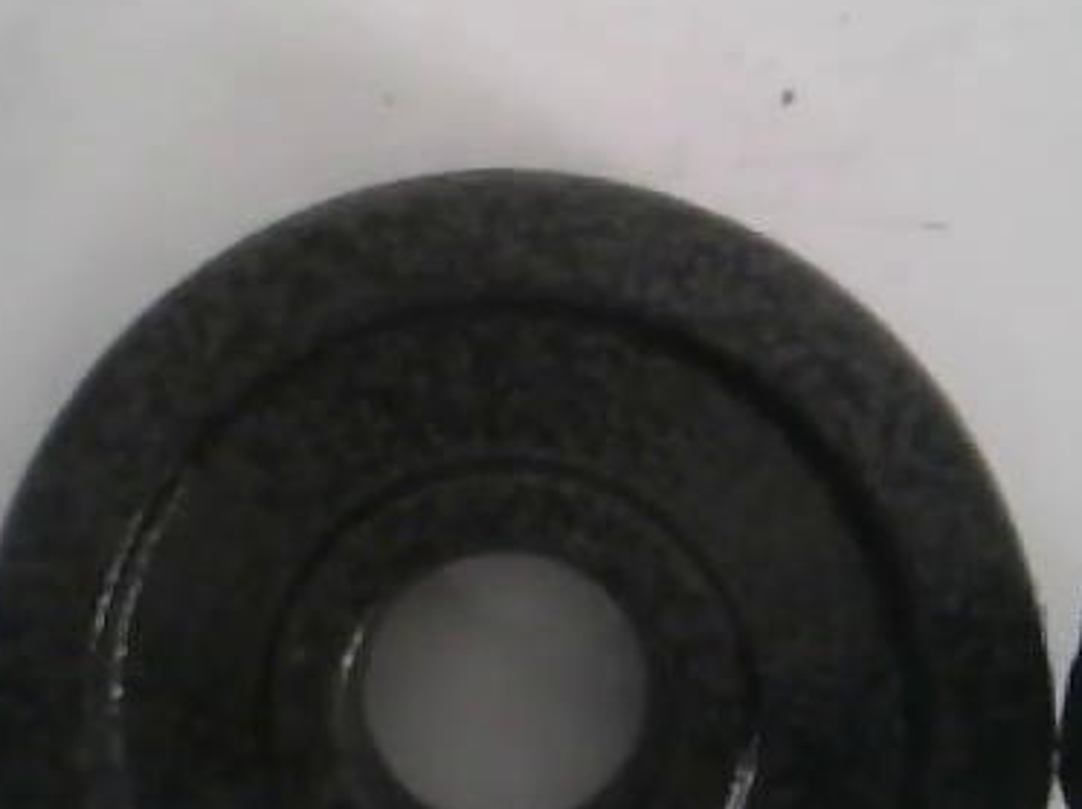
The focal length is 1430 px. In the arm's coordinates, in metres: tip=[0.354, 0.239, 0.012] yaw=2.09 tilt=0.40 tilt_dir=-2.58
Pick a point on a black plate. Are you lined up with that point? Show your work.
Black plate: pixel (511, 653)
Going straight down, the gripper lands at: (456, 668)
Offset right in the image ≈ 0.005 m
Offset up in the image ≈ 0.001 m
Image right, in the arm's axes = (cos(yaw), sin(yaw)) = (cos(2.09), sin(2.09)) = (-0.496, 0.868)
Image up, in the arm's axes = (-sin(yaw), cos(yaw)) = (-0.868, -0.496)
Move = offset right · image right + offset up · image up = 0.005 · (-0.496, 0.868) + 0.001 · (-0.868, -0.496) = (-0.003, 0.004) m
New position = tip + move = (0.354, 0.239) + (-0.003, 0.004) = (0.351, 0.243) m
Length of the move = √((-0.003)² + 0.004²) = 0.005 m
Lined up (within 0.02 m)? 0.005 < 0.02, so yes
